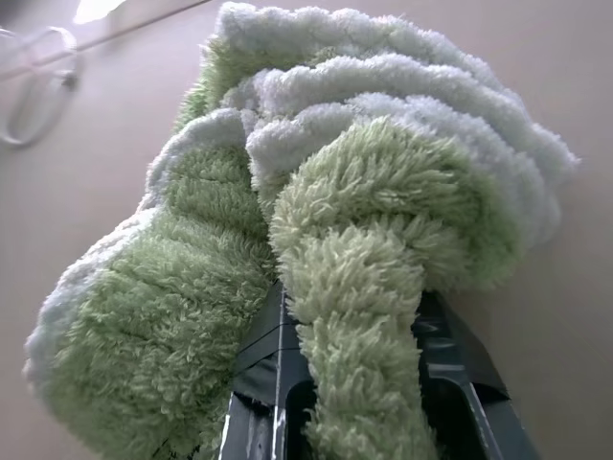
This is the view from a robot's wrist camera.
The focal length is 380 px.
Q1. camera to the towel near column 316, row 219 distance pls
Give it in cm.
A1. Around 6.4 centimetres

Q2. what is distance of point column 247, row 262 to the camera
Give it in cm.
A2. Around 9.1 centimetres

Q3. How far does the camera sit from point column 126, row 338, in cm?
A3. Around 7.6 centimetres

Q4. How far back from the lens is point column 317, row 190, in cm?
A4. Around 6.5 centimetres

Q5. What is the distance between the camera and point column 373, row 40, in cm?
A5. Around 9.2 centimetres

Q6. Can you tell how far point column 78, row 373 is from the camera, in cm?
A6. Around 7.5 centimetres

Q7. How far is point column 129, row 385 from me, looking through this camera, in cm?
A7. Around 7.4 centimetres

Q8. What's the straight distance from the towel near column 316, row 219 over to point column 129, row 385, in cm?
A8. Around 5.0 centimetres

